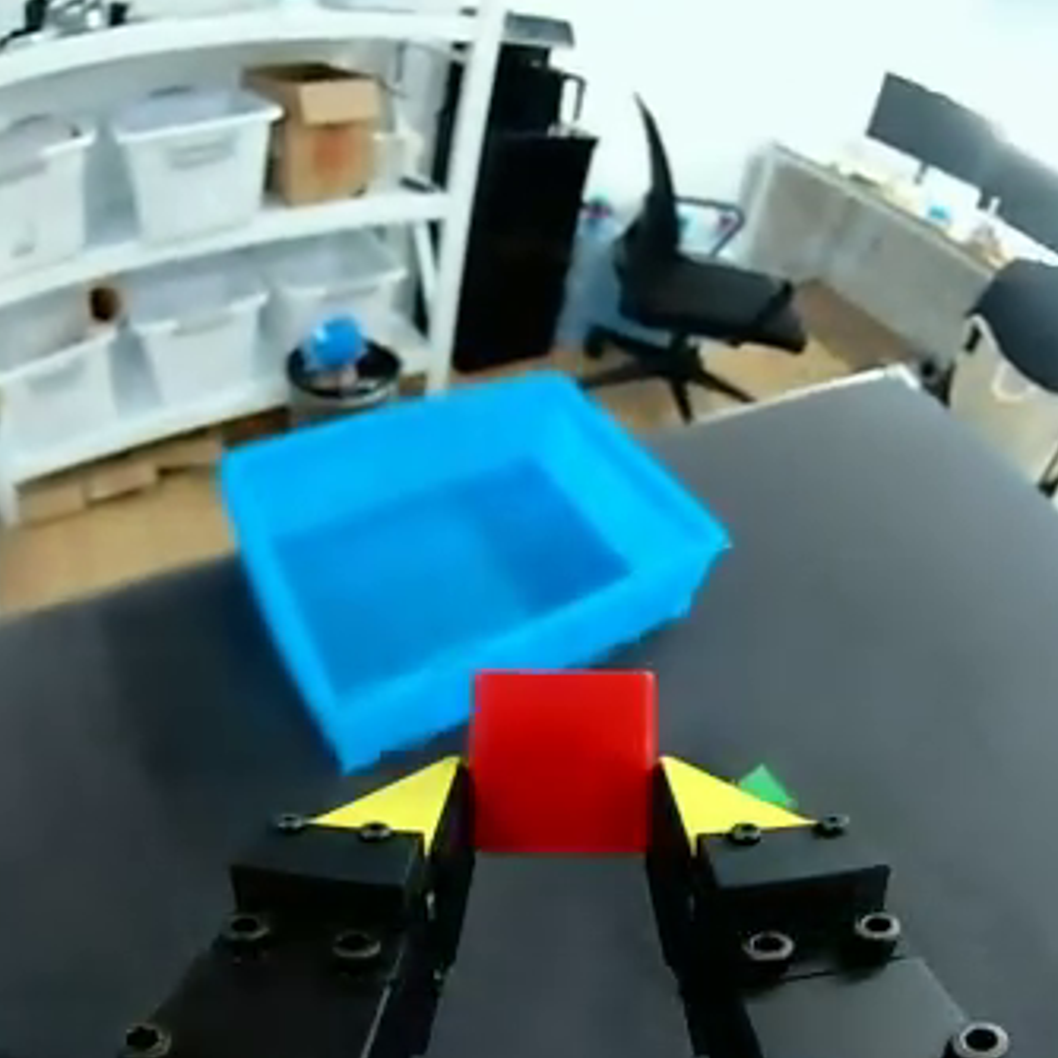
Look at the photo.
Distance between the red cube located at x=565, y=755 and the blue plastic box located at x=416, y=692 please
roughly 0.167 metres
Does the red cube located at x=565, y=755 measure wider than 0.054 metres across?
No.
